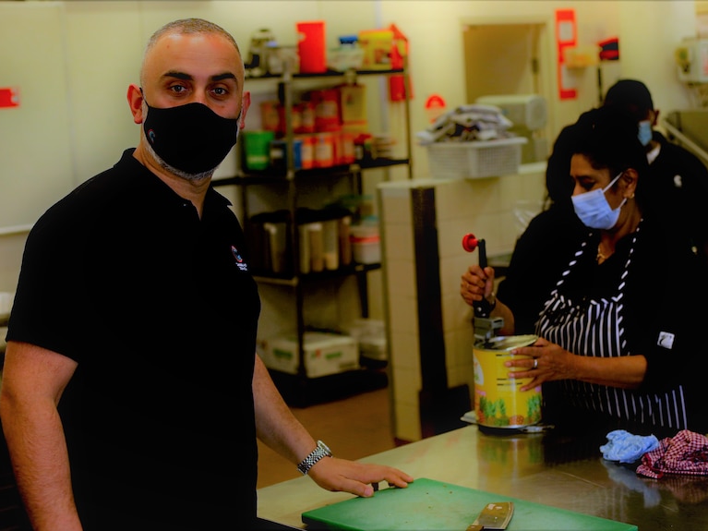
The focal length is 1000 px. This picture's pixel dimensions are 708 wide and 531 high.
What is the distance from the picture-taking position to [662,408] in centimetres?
241

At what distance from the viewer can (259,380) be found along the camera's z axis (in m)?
1.94

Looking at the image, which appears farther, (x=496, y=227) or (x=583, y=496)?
(x=496, y=227)

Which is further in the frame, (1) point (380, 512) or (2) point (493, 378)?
(2) point (493, 378)

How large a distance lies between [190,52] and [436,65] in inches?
213

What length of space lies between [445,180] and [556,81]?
3202 millimetres

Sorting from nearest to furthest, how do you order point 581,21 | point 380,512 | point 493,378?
point 380,512
point 493,378
point 581,21

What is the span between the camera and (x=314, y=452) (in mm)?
1916

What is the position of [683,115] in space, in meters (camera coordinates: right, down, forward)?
(2.36, -1.07, 7.21)

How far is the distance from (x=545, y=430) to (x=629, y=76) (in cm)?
629

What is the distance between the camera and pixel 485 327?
215 centimetres

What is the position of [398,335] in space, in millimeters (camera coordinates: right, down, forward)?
(211, 334, 4773)

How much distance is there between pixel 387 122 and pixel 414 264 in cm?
231

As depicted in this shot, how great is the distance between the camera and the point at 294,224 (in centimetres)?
589

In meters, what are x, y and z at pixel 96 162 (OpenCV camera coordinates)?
(-1.42, -0.56, 5.49)

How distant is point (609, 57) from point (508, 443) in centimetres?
615

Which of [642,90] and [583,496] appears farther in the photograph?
[642,90]

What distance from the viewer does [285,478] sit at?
15.2 feet

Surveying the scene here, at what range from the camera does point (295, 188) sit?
6.41m

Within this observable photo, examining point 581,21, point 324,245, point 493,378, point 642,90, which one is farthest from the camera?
point 581,21

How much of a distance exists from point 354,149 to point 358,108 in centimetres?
33

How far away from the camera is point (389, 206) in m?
4.68

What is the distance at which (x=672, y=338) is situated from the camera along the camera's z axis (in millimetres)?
2291
